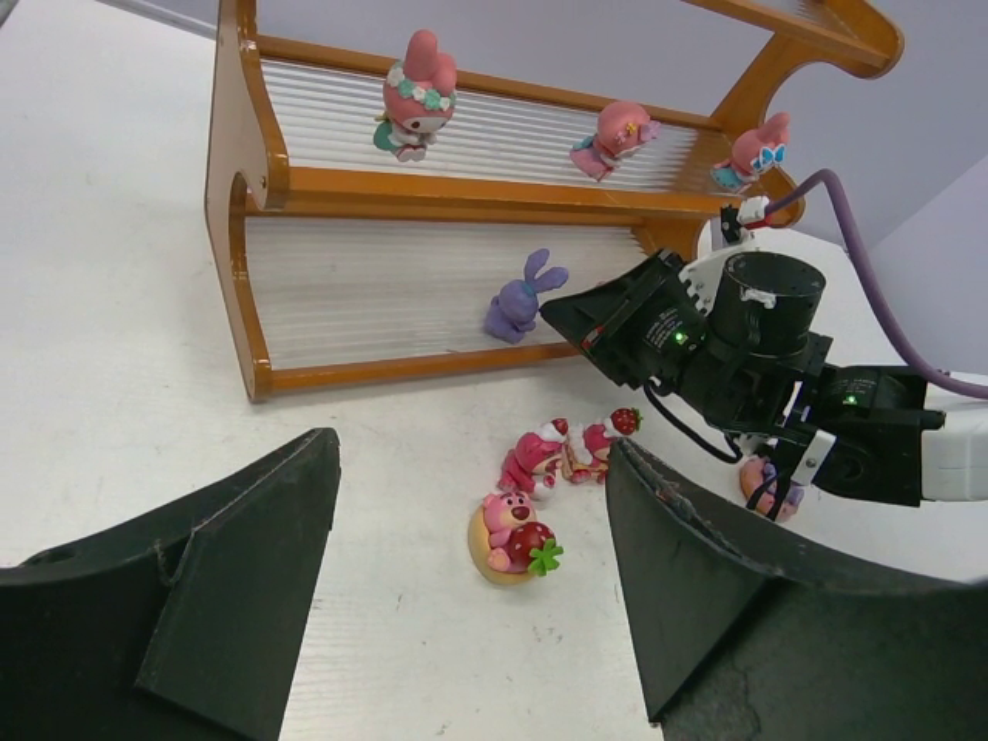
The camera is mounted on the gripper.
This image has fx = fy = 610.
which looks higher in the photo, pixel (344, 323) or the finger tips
Pixel (344, 323).
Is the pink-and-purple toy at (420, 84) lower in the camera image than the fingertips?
No.
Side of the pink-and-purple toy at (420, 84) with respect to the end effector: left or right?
Left.
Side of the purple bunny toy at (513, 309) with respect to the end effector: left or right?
Right.
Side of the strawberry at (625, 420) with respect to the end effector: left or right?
Right.
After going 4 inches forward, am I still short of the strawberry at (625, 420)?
Yes.
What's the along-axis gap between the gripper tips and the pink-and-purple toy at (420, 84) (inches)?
10 inches.
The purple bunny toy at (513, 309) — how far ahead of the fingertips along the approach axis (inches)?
11 inches.
